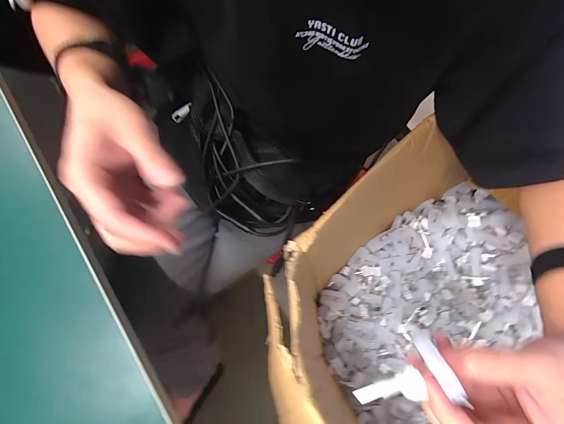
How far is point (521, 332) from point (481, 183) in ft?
0.982

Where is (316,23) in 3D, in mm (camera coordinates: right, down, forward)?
(27, -149, 245)

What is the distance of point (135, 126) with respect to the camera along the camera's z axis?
22.4 centimetres

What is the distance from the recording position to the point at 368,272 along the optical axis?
49.5 cm

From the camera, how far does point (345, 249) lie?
0.508 metres

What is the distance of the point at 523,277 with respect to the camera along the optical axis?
453 millimetres

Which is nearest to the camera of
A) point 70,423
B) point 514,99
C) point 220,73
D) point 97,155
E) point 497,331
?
point 97,155

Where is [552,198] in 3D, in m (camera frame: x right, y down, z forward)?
(0.237, -0.012, 0.272)

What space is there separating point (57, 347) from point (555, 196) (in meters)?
0.758

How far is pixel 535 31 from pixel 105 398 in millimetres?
817

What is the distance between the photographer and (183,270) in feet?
1.461

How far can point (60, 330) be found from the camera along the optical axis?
0.589 metres

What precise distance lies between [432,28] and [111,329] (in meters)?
0.780

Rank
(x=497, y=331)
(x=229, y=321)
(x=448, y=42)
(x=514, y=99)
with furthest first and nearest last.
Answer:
(x=229, y=321) > (x=497, y=331) > (x=448, y=42) > (x=514, y=99)

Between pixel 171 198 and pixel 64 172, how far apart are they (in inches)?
2.89

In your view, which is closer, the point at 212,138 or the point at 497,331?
the point at 212,138

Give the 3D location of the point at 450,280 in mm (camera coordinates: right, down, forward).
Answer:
(263, 107, 482)

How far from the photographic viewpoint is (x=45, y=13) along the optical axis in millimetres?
330

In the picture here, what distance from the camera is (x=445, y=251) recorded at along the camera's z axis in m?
0.486

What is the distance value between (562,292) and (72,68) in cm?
43.7

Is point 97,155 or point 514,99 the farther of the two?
point 514,99

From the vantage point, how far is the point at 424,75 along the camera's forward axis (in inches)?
13.50

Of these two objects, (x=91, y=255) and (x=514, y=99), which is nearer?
(x=514, y=99)
